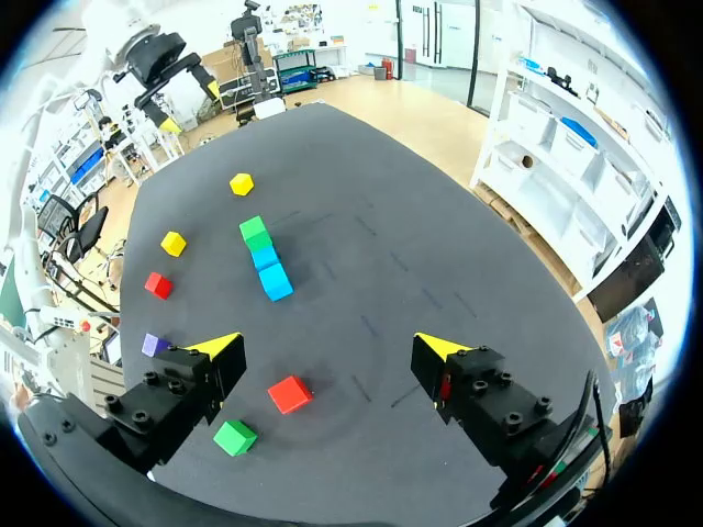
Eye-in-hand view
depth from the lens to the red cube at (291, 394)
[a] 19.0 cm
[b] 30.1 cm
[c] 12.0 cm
[a]
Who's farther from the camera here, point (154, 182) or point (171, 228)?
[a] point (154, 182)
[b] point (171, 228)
[a]
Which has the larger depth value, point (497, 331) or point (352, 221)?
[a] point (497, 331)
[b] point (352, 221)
[b]
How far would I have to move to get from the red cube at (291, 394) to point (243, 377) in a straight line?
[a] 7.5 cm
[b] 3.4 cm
[a]
